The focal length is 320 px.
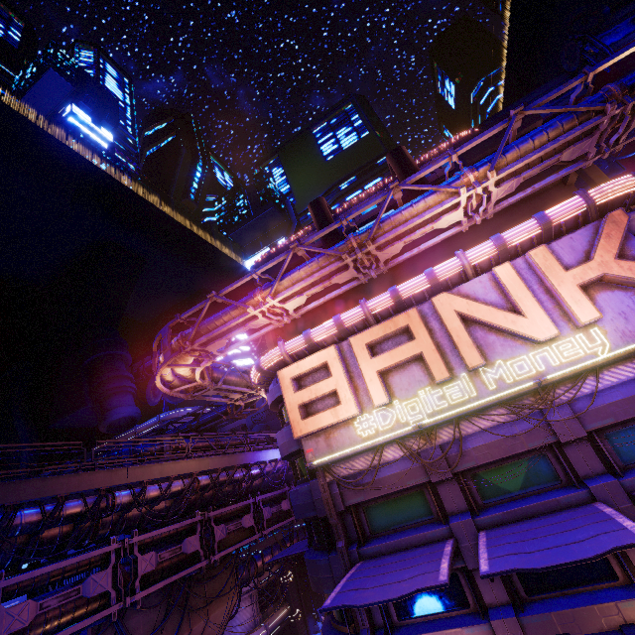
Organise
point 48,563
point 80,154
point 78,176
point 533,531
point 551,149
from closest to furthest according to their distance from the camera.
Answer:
point 533,531 → point 551,149 → point 48,563 → point 78,176 → point 80,154

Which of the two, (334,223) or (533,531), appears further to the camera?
(334,223)

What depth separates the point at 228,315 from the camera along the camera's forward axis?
50.7 feet

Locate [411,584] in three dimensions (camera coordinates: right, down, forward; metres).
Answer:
(2.75, 7.83, 9.30)

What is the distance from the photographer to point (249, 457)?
2162 centimetres

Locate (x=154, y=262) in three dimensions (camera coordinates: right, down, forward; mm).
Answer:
(-36177, -12206, 70375)

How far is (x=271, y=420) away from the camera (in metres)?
47.6

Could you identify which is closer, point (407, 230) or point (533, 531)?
point (533, 531)

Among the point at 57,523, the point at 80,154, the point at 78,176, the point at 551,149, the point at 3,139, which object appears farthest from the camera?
the point at 80,154

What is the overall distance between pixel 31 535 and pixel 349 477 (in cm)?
1248

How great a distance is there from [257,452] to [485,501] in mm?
14923

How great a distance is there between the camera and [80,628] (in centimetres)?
1195

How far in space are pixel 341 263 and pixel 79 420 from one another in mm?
61260

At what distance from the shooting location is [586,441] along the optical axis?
11820mm

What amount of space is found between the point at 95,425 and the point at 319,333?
61370mm

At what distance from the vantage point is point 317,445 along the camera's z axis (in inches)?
577

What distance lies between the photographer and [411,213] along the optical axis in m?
12.8

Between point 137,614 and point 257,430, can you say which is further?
point 257,430

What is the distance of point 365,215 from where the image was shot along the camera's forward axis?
56281 millimetres

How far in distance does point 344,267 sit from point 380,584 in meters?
11.8

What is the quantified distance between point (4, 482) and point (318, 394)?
1139 cm

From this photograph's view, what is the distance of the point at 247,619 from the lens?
111ft

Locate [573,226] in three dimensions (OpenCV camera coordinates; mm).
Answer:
(11095, -3927, 13734)
